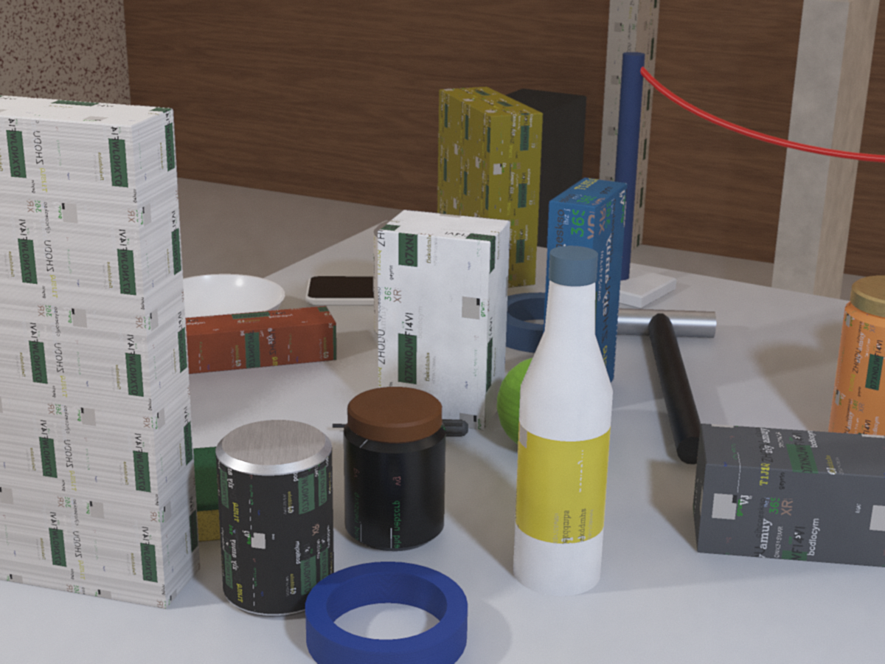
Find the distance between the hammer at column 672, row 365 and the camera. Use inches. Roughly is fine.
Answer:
Around 47 inches
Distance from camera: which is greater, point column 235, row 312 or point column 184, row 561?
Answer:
Point column 235, row 312
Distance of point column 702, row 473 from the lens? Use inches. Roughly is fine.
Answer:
Around 37 inches
